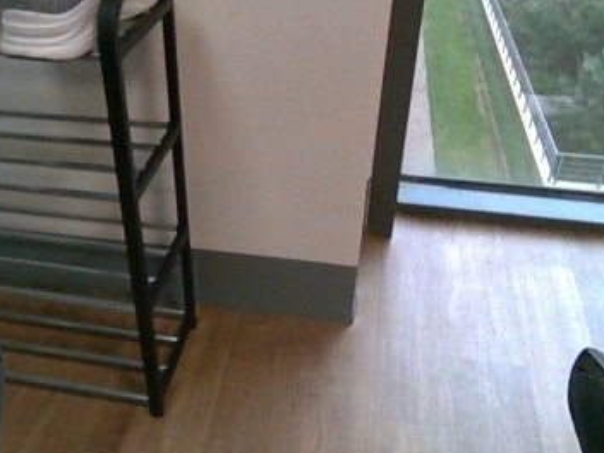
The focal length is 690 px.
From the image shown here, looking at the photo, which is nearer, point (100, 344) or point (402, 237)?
point (100, 344)

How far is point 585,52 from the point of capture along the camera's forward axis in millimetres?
1143

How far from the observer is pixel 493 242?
1278mm

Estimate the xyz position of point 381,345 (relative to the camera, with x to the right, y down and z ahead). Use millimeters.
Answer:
(119, 181, 1061)

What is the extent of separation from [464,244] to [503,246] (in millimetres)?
69

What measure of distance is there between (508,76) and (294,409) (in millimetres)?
658

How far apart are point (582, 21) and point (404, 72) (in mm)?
305

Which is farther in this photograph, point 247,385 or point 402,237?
point 402,237

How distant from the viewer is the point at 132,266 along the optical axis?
29.96 inches

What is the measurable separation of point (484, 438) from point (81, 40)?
0.706 m

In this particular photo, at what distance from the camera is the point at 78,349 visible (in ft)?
3.334

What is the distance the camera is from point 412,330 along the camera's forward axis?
1093 mm

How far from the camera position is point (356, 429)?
36.47 inches

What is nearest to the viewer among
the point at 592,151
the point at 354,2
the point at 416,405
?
the point at 354,2

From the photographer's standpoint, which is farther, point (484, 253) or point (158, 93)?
point (484, 253)

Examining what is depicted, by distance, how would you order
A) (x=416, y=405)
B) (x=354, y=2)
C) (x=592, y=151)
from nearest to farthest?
(x=354, y=2)
(x=416, y=405)
(x=592, y=151)

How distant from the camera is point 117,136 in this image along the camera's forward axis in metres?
0.669

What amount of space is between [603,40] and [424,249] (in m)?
0.446

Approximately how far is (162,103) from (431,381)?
546 millimetres

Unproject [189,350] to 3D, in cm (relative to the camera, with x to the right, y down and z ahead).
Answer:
(-17.2, 18.9, 103.2)

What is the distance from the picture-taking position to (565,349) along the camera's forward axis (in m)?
1.071

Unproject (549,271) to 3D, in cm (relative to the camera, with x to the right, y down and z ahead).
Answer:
(42.0, 7.7, 121.5)

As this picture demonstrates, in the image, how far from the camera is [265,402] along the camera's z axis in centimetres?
95.7
